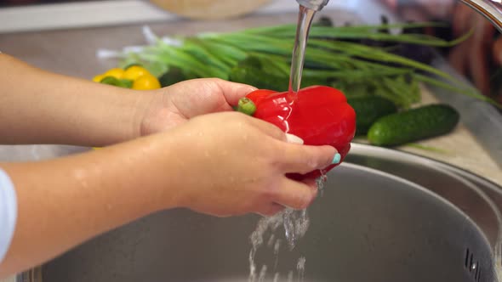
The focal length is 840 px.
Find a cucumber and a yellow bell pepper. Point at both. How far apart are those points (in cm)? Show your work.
Cucumber: at (413, 125), depth ≈ 96.2 cm
Yellow bell pepper: at (129, 78), depth ≈ 103.6 cm
Offset across the image ≈ 34.2 cm
Depth offset = 103.6 - 96.2 = 7.4 cm
Straight-line distance = √(offset across the image² + depth offset²) = √(34.2² + 7.4²) = 35.0 cm
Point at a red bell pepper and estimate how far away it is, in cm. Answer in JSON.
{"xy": [309, 117], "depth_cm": 70.3}
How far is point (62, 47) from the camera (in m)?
1.277
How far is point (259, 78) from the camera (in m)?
1.018
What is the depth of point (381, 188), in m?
0.896
